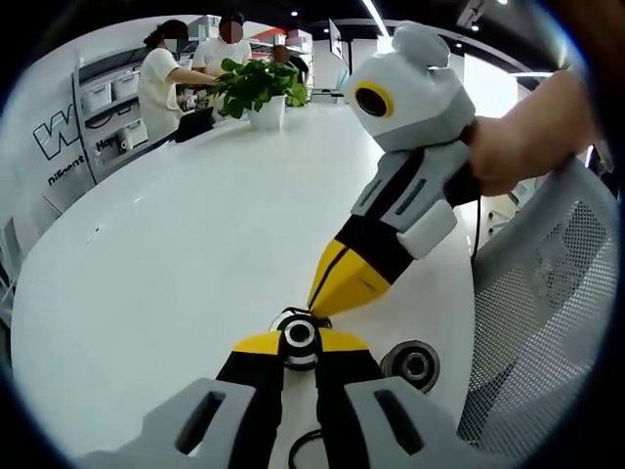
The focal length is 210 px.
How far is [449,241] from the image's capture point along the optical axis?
0.211 metres

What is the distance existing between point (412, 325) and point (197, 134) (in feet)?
3.549

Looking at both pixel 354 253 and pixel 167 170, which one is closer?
pixel 354 253

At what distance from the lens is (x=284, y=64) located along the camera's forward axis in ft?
1.829

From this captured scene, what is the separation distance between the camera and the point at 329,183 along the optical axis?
31.9 cm

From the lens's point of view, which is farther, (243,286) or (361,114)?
(243,286)

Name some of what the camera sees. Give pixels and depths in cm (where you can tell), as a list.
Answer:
- small metal wheel [298, 336]: 12.5 cm
- black rubber ring [296, 316]

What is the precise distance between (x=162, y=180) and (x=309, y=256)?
17.18 inches

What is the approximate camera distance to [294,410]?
0.098 meters

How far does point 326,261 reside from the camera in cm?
13.1

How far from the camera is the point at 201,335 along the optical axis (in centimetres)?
13.7

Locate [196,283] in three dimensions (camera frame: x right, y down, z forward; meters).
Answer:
(-0.110, 0.044, 0.177)

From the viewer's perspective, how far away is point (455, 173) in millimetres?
81

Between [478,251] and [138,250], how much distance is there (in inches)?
17.39

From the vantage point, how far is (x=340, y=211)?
0.258 m

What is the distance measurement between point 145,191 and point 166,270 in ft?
1.057

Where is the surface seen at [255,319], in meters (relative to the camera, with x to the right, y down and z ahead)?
(-0.043, 0.064, 0.151)

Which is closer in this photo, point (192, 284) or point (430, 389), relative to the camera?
point (430, 389)
